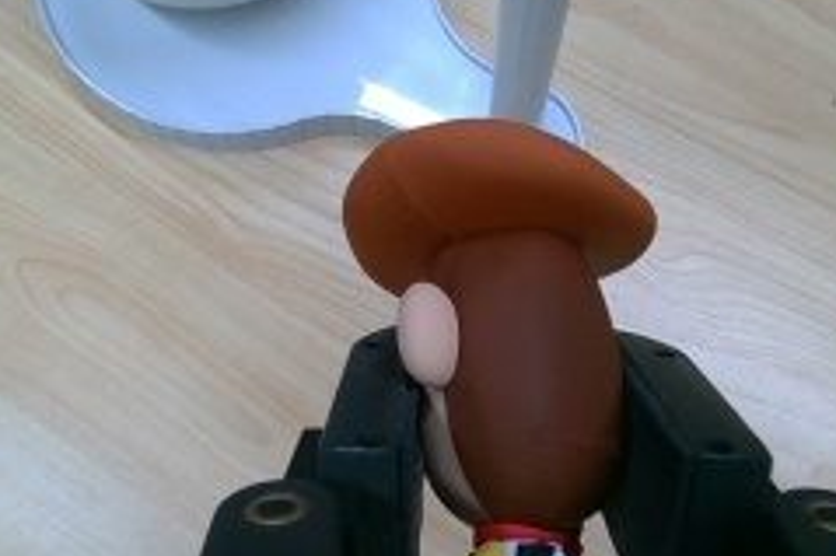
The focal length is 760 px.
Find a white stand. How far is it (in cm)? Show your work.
Position in the image: (330, 61)
Endpoints: (57, 47), (463, 47)
Size in the image = 463 − 57 = 406 px
Physical size ≈ 16.5 cm
Depth = focal length × physical size / size in the image = 760 × 16.5 / 406 = 30.9 cm
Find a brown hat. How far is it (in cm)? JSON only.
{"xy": [463, 180], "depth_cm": 9.0}
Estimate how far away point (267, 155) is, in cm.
31.4
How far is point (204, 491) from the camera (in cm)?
28.8
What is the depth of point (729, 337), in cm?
30.3
